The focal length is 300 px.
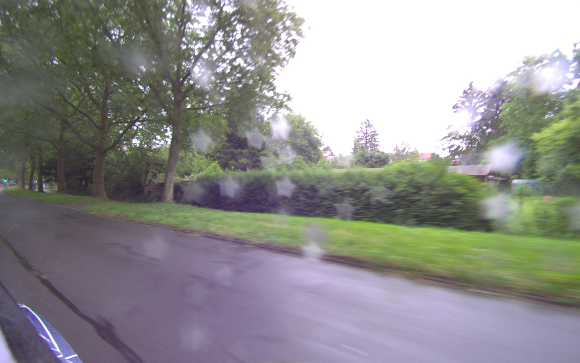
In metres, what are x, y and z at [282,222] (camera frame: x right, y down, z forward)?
(-0.10, 1.25, 9.25)

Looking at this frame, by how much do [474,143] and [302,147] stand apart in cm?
3685

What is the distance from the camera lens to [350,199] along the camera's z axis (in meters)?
14.3

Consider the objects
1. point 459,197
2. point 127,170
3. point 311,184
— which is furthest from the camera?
point 127,170

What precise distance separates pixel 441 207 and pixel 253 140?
39103 mm

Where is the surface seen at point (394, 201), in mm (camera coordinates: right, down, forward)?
(4653, 895, 12899)

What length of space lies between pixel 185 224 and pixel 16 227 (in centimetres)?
596

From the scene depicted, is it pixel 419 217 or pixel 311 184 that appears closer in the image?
pixel 419 217

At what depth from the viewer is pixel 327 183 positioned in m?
15.6

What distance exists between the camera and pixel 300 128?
77077 millimetres

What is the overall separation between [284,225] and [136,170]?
3066 centimetres

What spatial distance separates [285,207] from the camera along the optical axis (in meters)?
17.2

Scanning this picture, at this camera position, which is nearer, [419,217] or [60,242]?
[60,242]

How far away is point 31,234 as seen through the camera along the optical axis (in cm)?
876

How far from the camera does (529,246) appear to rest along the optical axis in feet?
17.6

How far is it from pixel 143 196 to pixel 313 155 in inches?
2092

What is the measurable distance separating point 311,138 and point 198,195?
191 feet

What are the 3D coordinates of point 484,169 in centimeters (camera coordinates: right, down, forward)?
(1993, -109, 3023)

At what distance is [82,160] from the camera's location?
47.6 m

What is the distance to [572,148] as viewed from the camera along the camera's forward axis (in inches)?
591

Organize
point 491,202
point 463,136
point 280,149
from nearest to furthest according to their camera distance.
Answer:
point 491,202
point 463,136
point 280,149

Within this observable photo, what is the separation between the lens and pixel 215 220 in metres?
9.83

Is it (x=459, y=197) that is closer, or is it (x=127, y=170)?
(x=459, y=197)
